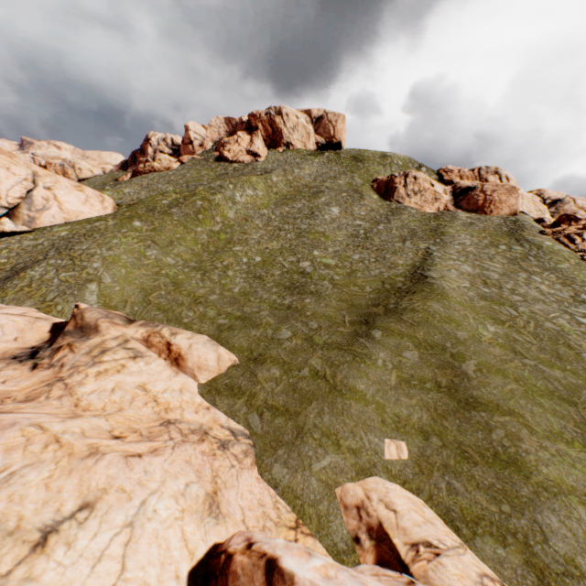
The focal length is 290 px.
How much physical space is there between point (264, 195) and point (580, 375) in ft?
147

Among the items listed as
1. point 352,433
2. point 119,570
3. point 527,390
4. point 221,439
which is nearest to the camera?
point 119,570

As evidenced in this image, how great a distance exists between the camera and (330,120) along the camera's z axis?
7806 cm

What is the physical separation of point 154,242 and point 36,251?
10.5 metres

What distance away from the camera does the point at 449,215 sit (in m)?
46.1

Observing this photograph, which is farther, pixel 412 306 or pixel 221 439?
pixel 412 306

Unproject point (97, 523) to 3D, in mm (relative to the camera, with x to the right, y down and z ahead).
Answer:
(-4522, 5327, 6777)

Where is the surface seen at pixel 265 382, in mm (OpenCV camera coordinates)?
(-1620, 5180, 17000)

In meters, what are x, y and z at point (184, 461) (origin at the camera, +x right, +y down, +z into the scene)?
(-3.72, 5.79, 10.04)

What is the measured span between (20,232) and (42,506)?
3551cm

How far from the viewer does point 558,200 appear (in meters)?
68.5

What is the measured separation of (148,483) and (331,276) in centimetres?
2475

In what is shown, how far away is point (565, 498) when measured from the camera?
442 inches

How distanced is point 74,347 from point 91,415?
6.40m

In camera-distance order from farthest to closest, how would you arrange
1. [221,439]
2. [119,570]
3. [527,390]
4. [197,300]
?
[197,300] > [527,390] > [221,439] > [119,570]

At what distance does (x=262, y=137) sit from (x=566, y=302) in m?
72.0

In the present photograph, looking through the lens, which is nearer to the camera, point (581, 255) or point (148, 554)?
point (148, 554)

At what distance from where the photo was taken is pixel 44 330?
19.6 meters

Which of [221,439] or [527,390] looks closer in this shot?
[221,439]

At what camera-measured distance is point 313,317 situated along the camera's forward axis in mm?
23469

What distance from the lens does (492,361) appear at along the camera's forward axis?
59.7ft

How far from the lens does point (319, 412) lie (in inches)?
581

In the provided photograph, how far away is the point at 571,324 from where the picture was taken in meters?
23.0
